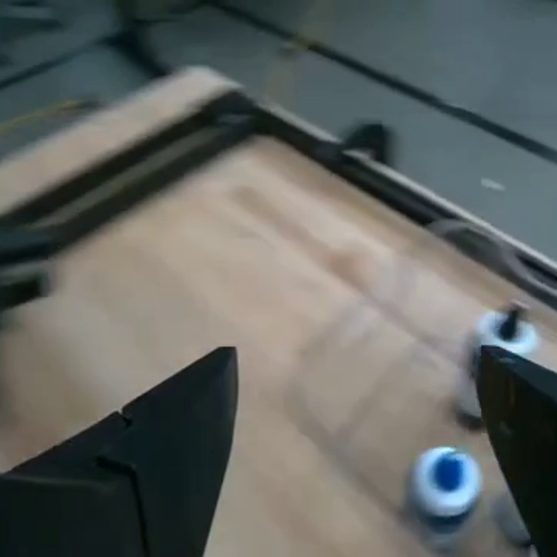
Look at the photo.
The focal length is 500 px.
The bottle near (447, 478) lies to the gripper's right.
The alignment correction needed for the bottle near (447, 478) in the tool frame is 5.9 centimeters right and 13.7 centimeters down.
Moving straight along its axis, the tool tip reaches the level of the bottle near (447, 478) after 11.6 centimeters.
